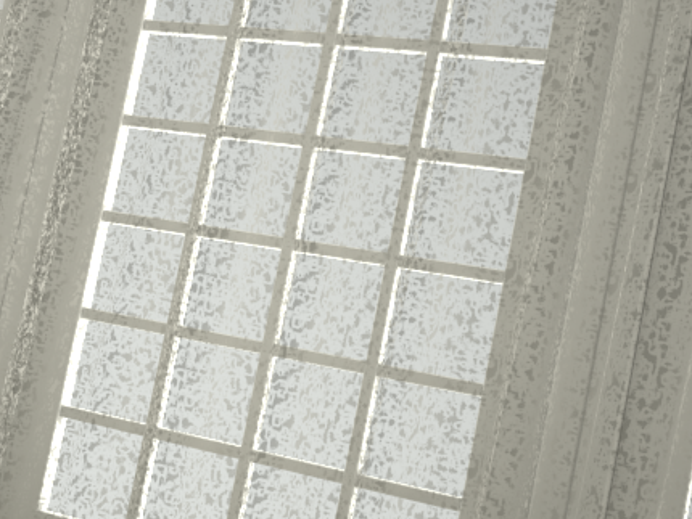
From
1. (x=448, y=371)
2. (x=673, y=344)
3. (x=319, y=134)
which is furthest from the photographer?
(x=319, y=134)

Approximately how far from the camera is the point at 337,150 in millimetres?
1852

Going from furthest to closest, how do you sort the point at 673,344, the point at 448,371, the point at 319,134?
the point at 319,134, the point at 448,371, the point at 673,344

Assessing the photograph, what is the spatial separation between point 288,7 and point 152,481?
26.1 inches

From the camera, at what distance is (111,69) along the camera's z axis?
78.6 inches

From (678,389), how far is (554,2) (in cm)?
53

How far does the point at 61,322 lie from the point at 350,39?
563 millimetres

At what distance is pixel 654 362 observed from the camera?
5.47 feet

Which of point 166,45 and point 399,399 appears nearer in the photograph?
point 399,399

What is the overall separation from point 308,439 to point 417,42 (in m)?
0.55

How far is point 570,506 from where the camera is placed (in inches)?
69.6

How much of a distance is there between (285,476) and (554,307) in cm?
40

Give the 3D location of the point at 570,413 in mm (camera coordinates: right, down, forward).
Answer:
(271, 189, 1790)

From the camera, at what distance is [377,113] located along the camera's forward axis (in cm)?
191

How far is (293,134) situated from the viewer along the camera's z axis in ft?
6.46

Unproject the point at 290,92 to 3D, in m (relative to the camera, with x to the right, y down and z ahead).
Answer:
(-0.08, -0.23, 1.96)

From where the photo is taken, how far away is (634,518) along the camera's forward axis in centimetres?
165

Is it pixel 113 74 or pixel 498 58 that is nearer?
pixel 498 58

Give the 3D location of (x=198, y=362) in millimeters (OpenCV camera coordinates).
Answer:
(-194, 136, 1870)

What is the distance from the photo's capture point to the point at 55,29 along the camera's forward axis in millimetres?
2074

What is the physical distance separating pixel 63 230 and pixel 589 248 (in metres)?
0.72

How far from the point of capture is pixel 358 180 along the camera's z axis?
189 centimetres
